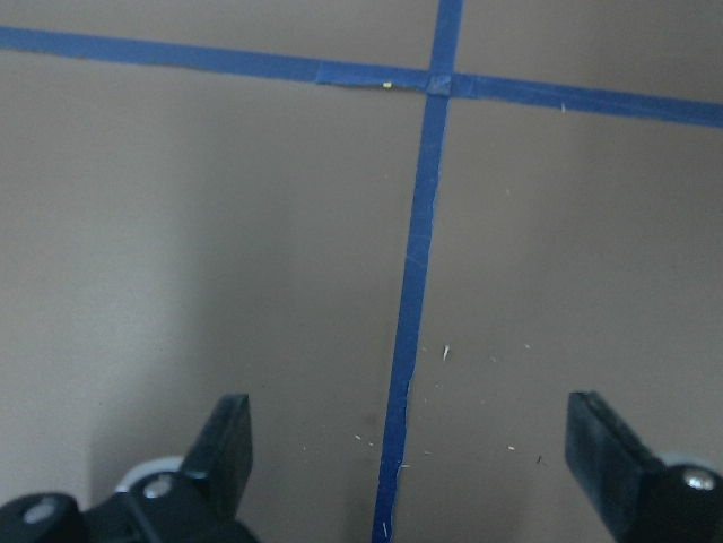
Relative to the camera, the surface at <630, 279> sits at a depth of 9in.
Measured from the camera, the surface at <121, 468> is 9in away.
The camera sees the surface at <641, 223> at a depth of 9in.
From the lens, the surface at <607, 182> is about 9in away.
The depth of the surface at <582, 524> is 9in.
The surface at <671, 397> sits 9in from the camera.
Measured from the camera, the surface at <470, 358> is 9in away.
